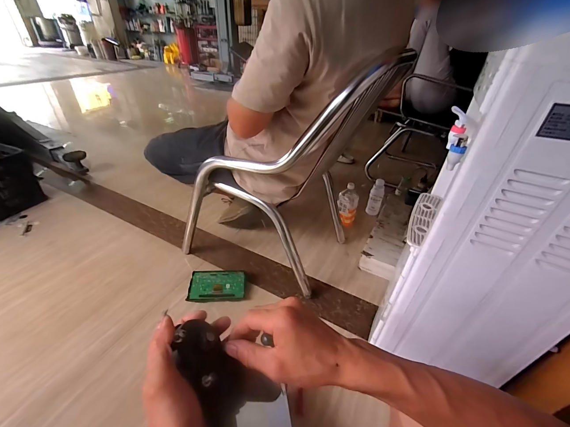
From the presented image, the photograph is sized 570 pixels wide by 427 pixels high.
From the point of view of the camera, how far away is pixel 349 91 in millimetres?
524

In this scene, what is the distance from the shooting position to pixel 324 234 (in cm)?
124.7

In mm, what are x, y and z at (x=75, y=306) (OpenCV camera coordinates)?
(-758, 335, 924)

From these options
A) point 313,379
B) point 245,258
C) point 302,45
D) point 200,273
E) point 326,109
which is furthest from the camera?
point 245,258

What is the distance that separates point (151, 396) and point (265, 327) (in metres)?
0.11

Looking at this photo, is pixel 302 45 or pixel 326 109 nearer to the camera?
pixel 302 45

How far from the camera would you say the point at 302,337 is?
26.0 cm

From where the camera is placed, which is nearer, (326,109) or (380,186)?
(326,109)

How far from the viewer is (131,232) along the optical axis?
48.68 inches

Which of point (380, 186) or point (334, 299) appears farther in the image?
point (380, 186)

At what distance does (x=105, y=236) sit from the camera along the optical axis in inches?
48.77

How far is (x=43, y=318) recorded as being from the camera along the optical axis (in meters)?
0.89

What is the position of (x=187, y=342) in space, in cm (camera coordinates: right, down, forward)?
(-9.9, 13.1, 26.2)

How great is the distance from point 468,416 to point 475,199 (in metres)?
0.28

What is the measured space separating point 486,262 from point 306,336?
0.36 m

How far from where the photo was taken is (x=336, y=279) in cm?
103.4

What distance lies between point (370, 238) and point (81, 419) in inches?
42.02

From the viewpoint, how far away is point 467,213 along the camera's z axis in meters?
0.41

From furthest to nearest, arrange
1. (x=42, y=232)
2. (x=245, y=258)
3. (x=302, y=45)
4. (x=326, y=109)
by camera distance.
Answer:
(x=42, y=232), (x=245, y=258), (x=326, y=109), (x=302, y=45)

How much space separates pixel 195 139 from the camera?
2.706 feet

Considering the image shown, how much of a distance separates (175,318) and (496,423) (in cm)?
87.7

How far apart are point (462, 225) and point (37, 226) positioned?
171.5 cm

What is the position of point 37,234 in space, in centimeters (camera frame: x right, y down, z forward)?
(-120.1, 10.0, 123.7)
